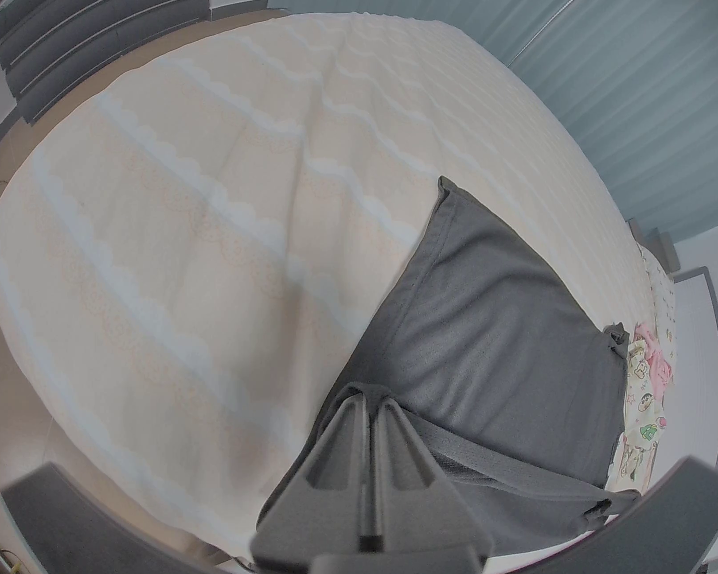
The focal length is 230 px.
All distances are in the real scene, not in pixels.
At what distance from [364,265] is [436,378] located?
90 millimetres

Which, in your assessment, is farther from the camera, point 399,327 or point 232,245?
point 399,327

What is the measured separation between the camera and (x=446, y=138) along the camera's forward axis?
0.232 m

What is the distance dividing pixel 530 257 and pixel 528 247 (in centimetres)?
1.2

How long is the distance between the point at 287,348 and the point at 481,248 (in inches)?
6.80

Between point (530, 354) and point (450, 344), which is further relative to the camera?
point (530, 354)

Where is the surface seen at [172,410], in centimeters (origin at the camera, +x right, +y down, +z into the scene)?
(-9.7, 6.4, 9.1)

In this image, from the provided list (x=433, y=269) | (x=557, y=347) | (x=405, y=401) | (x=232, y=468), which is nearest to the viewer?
(x=232, y=468)

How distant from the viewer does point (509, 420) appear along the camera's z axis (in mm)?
156

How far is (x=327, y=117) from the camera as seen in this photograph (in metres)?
0.176

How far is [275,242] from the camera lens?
0.430 ft

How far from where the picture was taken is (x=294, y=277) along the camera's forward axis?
0.131 metres

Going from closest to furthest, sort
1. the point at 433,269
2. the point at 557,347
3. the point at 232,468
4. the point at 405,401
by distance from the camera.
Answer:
the point at 232,468 < the point at 405,401 < the point at 433,269 < the point at 557,347

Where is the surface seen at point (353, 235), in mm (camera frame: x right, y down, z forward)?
(-4, -35, 153)

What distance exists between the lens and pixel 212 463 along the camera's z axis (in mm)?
91

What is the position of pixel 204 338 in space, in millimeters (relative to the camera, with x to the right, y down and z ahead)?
(-81, 27, 107)

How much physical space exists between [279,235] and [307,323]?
0.179ft

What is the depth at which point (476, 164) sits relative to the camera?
23.5 cm

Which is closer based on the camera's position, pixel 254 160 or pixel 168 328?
pixel 168 328

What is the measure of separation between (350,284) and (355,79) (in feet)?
0.801

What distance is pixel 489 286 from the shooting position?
0.179 m

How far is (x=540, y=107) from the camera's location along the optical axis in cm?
57.1

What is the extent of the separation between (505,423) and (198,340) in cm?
22.7
